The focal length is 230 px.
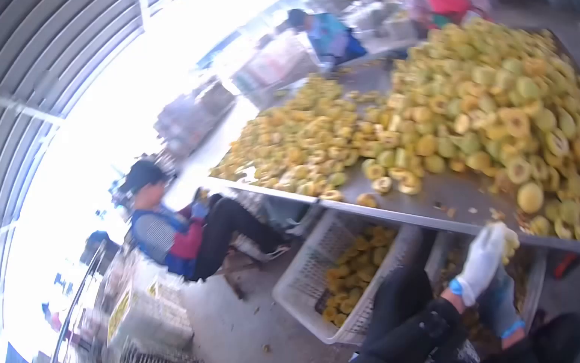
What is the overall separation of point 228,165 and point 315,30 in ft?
4.014

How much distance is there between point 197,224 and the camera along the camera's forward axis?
1155 mm

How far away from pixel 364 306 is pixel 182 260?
34.06 inches

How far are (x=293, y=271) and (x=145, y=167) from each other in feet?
2.591

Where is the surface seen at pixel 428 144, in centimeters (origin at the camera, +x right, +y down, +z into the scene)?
(38.2, -10.2, 55.4)

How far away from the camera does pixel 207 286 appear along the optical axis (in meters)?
1.603

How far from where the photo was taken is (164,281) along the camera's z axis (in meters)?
2.097

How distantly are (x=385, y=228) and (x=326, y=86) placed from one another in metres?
0.932

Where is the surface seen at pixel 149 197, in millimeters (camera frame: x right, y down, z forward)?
(-675, 75, 966)

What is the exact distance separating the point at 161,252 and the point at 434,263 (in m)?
1.137

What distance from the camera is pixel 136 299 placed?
3.975ft

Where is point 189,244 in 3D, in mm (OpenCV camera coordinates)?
(-497, 310, 1041)

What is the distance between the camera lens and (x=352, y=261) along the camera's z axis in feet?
3.073

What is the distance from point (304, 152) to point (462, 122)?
2.141ft

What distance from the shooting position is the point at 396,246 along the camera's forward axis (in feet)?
2.198

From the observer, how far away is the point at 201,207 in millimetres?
1237

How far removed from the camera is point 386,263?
2.119 feet

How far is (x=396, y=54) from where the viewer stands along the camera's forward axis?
44.64 inches
